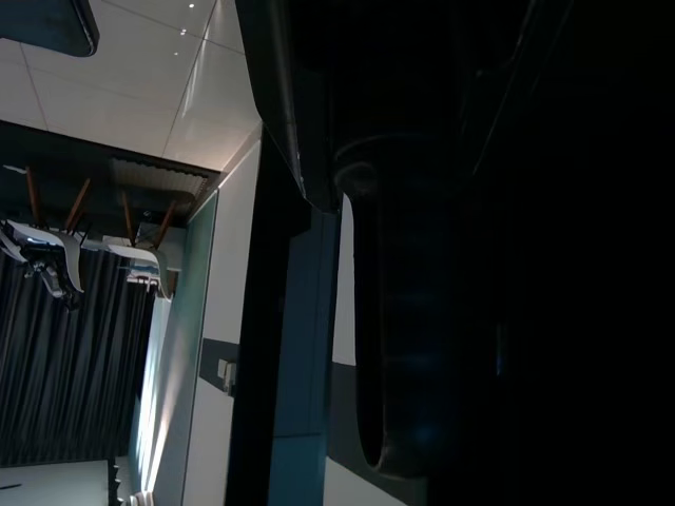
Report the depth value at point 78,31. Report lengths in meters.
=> 0.844 m.
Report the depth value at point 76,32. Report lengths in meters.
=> 0.848 m.
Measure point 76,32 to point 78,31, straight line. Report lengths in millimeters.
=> Roughly 7 mm.
